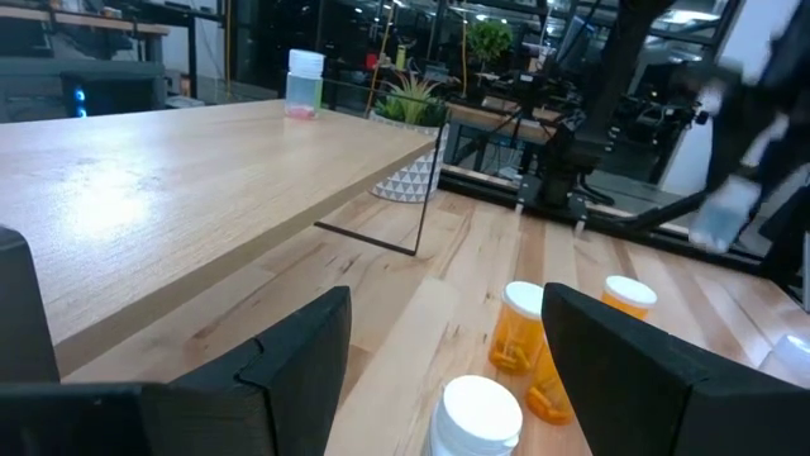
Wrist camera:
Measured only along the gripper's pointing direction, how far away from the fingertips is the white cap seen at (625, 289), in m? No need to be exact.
0.24 meters
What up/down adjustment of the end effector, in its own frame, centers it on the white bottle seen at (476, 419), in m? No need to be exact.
0.09 meters down
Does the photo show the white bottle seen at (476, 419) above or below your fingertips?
below
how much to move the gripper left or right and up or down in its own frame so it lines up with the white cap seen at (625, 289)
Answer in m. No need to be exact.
0.19 meters right / 0.12 meters down
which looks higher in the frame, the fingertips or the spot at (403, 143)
the spot at (403, 143)
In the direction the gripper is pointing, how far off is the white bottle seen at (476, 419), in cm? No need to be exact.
5 centimeters
